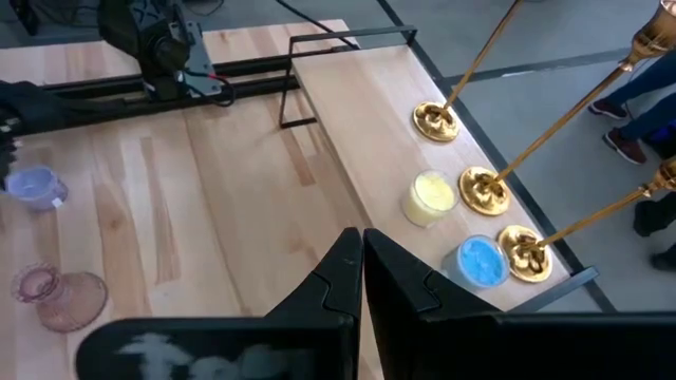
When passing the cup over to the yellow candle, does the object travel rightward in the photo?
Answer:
yes
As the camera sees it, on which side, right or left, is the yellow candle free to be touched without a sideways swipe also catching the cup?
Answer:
right
